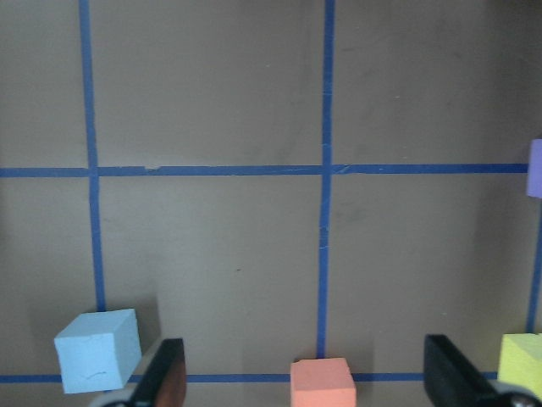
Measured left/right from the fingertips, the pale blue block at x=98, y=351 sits 18 centimeters to the left.
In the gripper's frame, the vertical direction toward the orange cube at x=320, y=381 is down.
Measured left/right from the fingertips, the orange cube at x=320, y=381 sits 4 centimeters to the right.
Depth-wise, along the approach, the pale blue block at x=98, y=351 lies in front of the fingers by 21 centimeters.
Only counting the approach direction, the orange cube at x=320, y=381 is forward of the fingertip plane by 23 centimeters.
